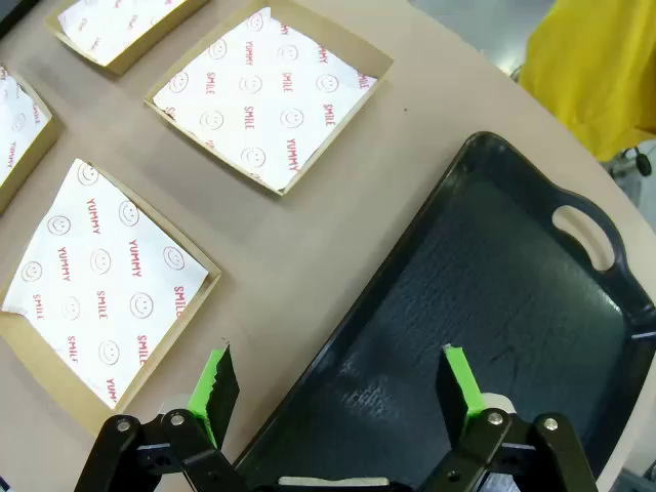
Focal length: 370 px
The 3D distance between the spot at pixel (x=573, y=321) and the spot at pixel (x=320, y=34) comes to 33.1 cm.
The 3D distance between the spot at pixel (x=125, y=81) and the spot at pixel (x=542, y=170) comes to 37.8 cm.
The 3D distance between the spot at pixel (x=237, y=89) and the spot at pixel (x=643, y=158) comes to 113.9 cm.
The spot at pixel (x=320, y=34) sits 27.9 cm from the camera.
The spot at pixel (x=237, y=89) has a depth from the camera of 26.7 cm.
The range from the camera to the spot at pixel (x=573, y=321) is 27.3 cm.
